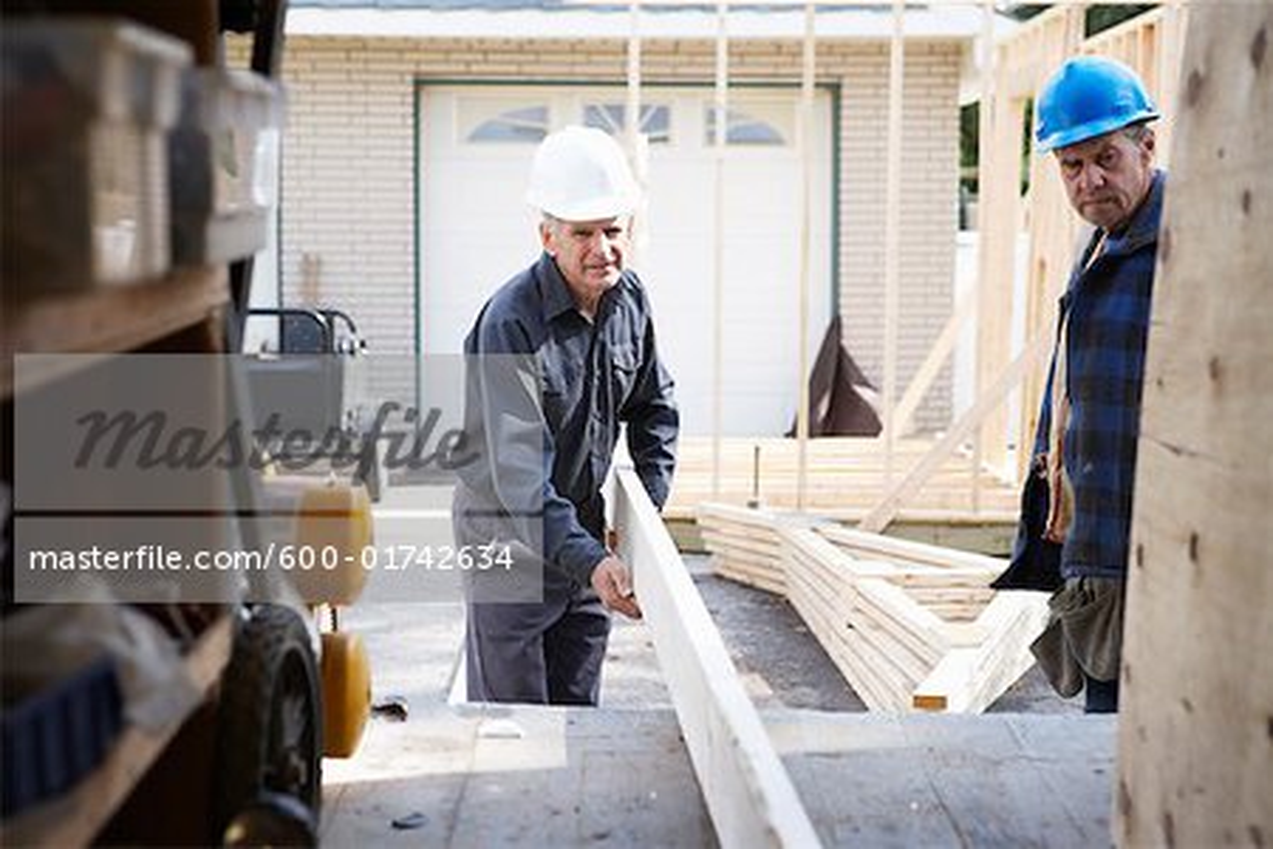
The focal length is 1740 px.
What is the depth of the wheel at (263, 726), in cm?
270.3
